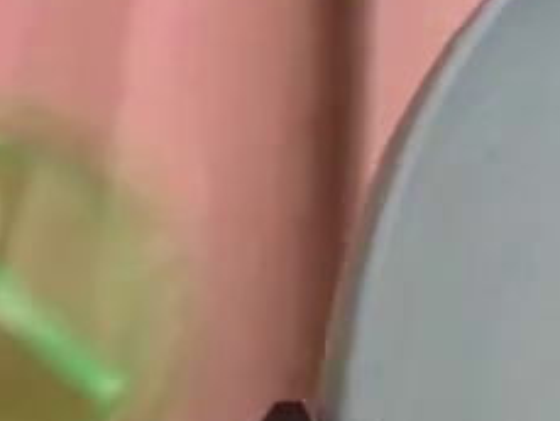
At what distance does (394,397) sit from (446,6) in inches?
12.74

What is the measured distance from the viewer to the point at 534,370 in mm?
137

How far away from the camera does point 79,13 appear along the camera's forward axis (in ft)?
1.098

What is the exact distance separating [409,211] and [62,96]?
0.229 metres

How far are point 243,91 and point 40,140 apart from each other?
106 millimetres

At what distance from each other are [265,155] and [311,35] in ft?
0.248

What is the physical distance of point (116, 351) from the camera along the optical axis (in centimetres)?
30.6

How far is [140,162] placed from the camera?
1.099 ft

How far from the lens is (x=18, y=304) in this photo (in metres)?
0.288

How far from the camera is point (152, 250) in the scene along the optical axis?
1.075 feet

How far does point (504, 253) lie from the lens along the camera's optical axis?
5.36 inches

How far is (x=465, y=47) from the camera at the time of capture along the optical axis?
0.118m

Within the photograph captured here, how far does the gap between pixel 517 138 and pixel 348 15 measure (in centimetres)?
31.1

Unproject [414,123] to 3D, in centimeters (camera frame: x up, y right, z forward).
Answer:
(1.1, 1.8, 11.0)

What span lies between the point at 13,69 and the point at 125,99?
0.159 ft

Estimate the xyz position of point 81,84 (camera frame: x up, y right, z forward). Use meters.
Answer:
(0.051, -0.081, 0.327)

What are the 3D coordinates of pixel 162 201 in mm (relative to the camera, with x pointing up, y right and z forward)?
(3, -50, 337)

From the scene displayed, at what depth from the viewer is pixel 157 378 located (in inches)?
12.40
